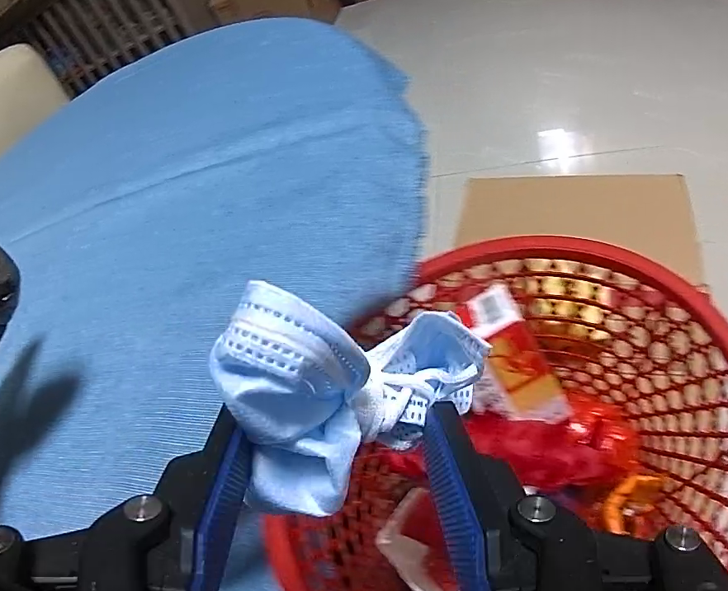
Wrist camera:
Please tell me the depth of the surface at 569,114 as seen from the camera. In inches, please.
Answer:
47.5
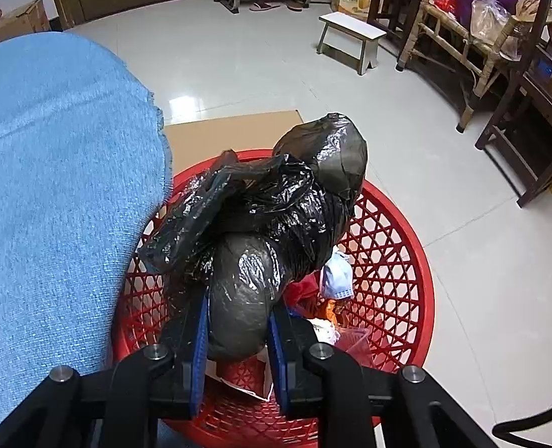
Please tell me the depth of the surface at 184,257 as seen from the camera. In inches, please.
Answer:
4.0
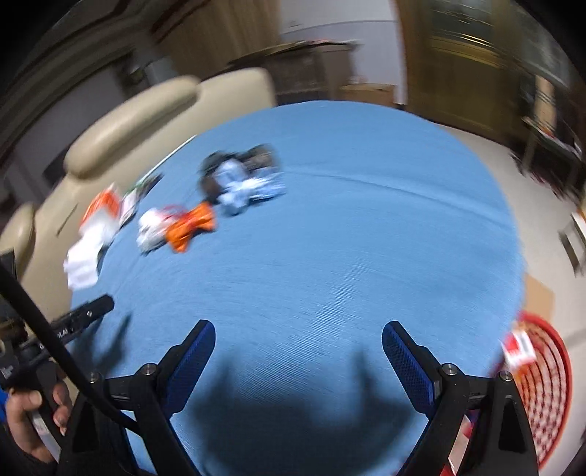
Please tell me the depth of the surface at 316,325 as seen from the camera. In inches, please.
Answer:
7.0
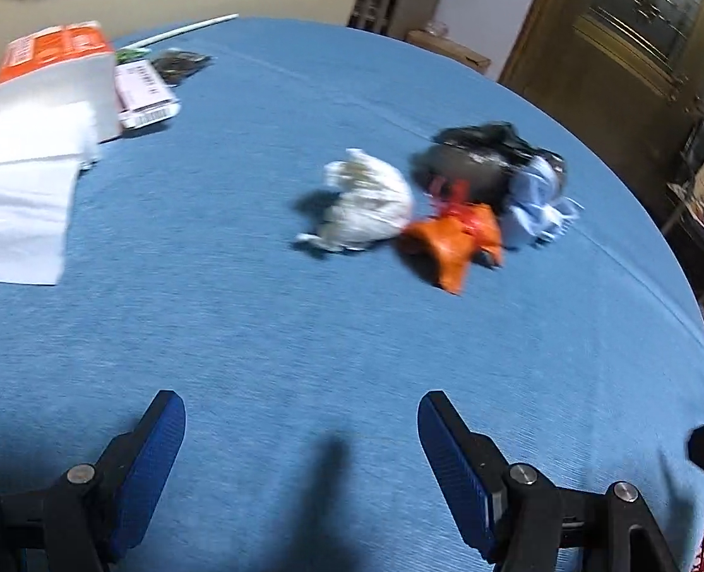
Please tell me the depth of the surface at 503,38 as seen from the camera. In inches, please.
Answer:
77.1
